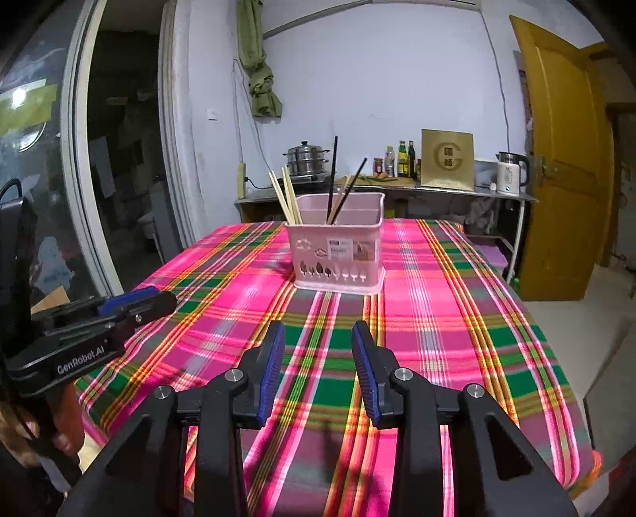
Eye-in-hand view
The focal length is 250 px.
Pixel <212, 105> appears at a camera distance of 1.129 m.
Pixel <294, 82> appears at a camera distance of 1.441 m.
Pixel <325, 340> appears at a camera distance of 0.292 m.
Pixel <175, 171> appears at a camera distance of 1.151 m.
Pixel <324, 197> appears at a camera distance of 0.425 m.
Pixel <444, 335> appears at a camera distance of 0.268 m.
